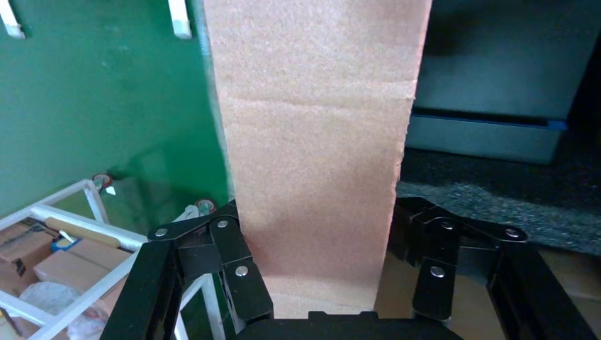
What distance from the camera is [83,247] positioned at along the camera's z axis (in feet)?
3.92

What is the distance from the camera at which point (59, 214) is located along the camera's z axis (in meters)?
1.30

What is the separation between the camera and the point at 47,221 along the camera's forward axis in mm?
1310

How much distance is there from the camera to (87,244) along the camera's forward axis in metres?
1.21

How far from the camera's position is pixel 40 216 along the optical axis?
1.34 metres
